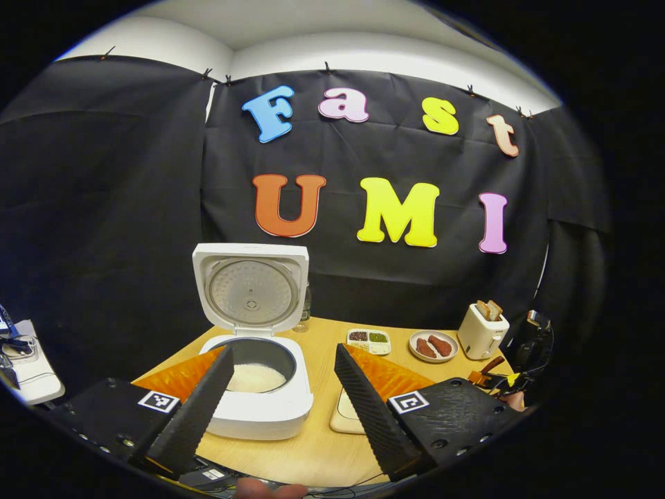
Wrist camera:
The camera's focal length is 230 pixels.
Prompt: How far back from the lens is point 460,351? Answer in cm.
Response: 58.8cm from the camera.

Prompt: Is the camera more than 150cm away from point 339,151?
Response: no

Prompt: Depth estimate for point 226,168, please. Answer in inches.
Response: Maybe 33.0in.

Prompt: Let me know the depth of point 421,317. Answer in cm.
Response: Point 421,317 sits about 86.0cm away.

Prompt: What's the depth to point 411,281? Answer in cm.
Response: Maybe 84.2cm.

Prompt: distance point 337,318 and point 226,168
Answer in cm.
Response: Close to 89.0cm.

